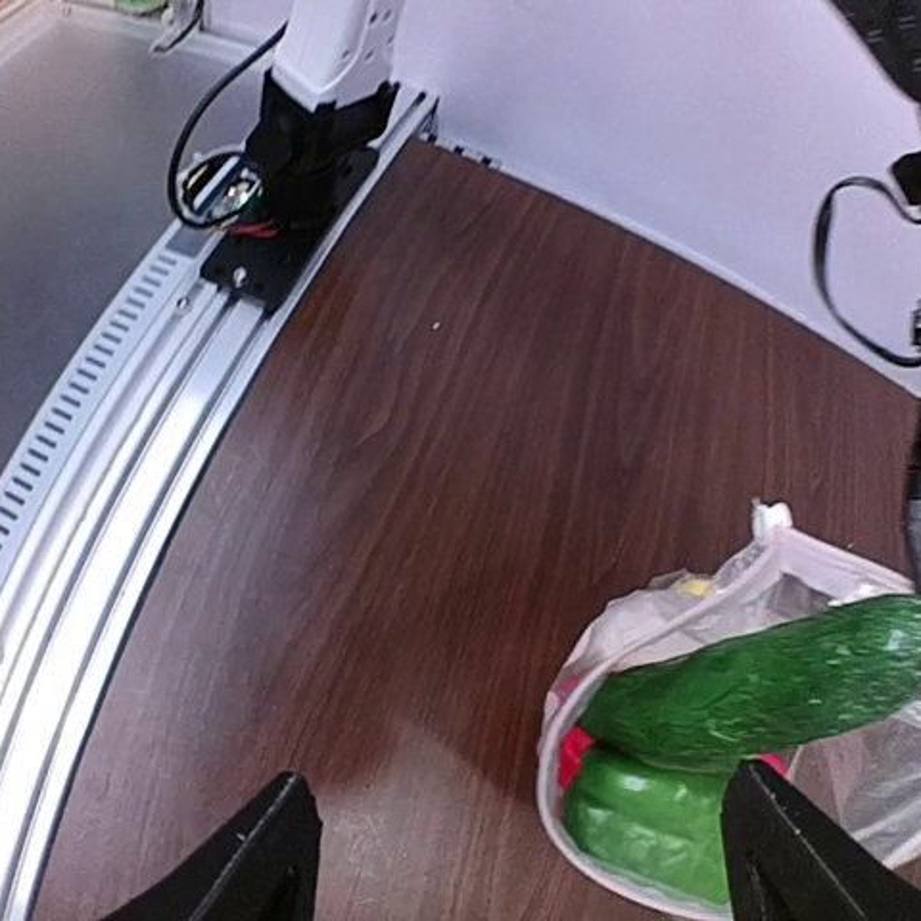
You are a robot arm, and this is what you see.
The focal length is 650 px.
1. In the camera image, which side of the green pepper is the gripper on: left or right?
Left
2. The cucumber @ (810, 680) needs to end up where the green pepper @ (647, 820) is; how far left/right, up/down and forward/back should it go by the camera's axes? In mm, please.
Left by 32 millimeters, down by 77 millimeters, forward by 57 millimeters
